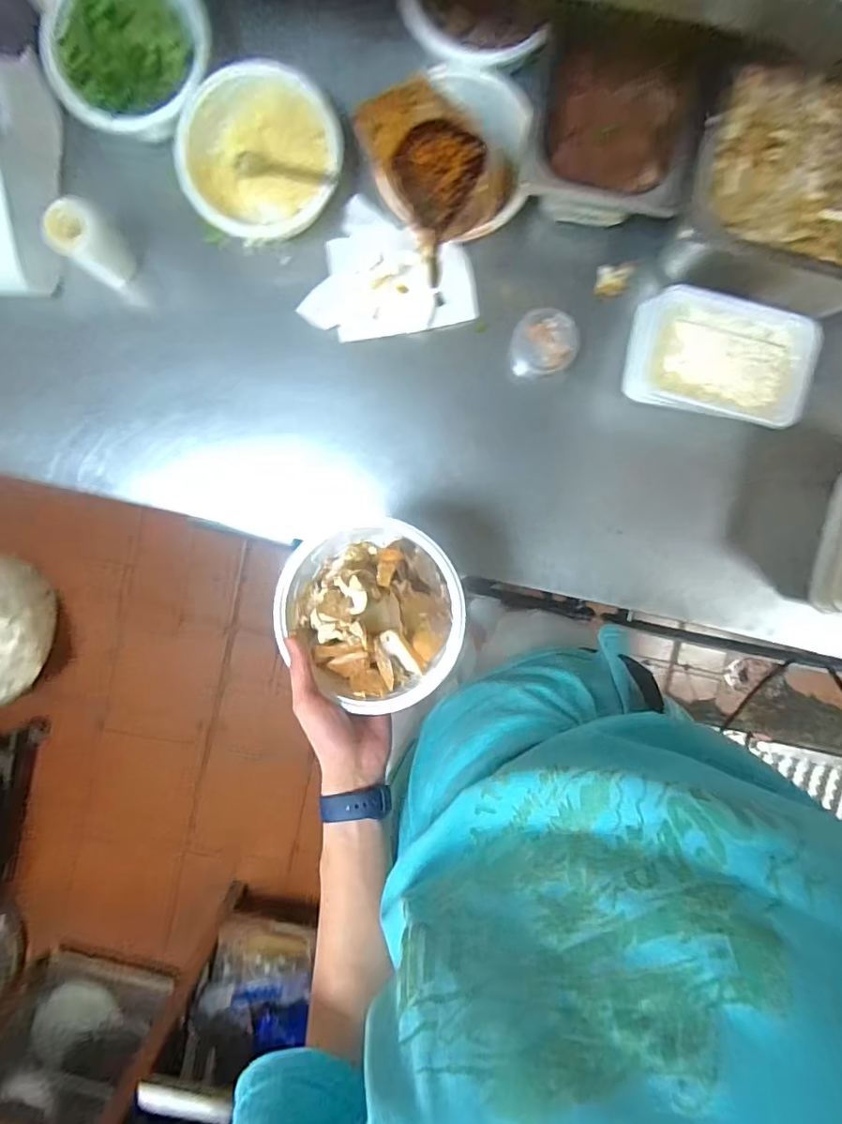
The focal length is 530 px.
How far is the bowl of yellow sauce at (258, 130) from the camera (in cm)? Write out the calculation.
Edge pixels: (258, 59), (258, 243)
Real span ≈ 20.3 cm
Span in pixels = 243 − 59 = 184 px
Depth = focal length × real span ÷ span in pixels = 530 × 20.3 ÷ 184 = 58.5 cm
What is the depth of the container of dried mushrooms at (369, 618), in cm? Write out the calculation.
Edge pixels: (379, 519), (379, 716)
Real span ≈ 18.0 cm
Span in pixels = 716 − 519 = 197 px
Depth = focal length × real span ÷ span in pixels = 530 × 18.0 ÷ 197 = 48.4 cm
